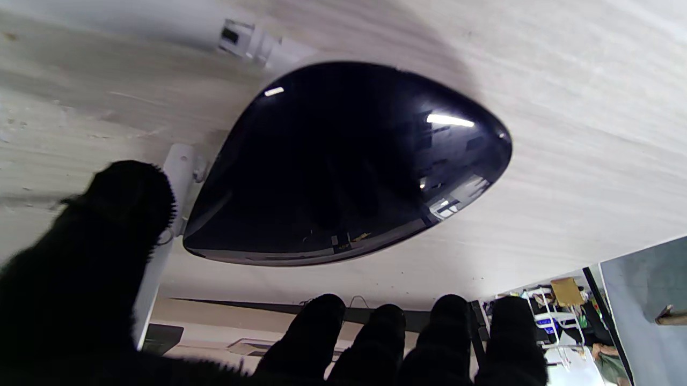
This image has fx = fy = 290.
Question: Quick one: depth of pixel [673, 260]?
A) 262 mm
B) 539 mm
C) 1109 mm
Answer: C) 1109 mm

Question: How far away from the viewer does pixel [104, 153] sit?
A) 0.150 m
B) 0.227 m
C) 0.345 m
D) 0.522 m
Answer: A) 0.150 m

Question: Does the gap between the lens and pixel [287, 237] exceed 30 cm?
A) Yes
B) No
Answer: B) No

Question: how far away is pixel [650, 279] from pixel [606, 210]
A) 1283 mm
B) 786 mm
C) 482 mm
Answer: A) 1283 mm

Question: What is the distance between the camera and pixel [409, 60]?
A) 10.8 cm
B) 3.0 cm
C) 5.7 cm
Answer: A) 10.8 cm

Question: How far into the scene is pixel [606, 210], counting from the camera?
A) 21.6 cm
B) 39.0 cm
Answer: A) 21.6 cm

